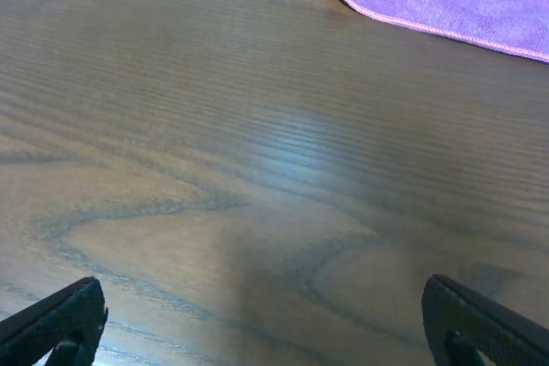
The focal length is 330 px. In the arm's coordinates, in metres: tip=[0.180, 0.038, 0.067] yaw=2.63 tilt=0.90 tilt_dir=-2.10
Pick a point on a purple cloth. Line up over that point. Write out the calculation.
Purple cloth: at (529, 28)
Going straight down, the gripper lands at: (254, 323)
Gap right in the picture: about 0.206 m
Gap up in the picture: about 0.207 m
Picture right, in the arm's axes = (cos(yaw), sin(yaw)) = (cos(2.63), sin(2.63)) = (-0.872, 0.490)
Picture up, in the arm's axes = (-sin(yaw), cos(yaw)) = (-0.490, -0.872)
Move = gap right * picture right + gap up * picture up = 0.206 * (-0.872, 0.490) + 0.207 * (-0.490, -0.872) = (-0.281, -0.080) m
Goal = tip + move = (0.180, 0.038) + (-0.281, -0.080) = (-0.101, -0.042) m
Length of the move = sqrt((-0.281)^2 + (-0.080)^2) = 0.292 m
Already lined up (within 0.02 m)? 0.292 >= 0.02, so no
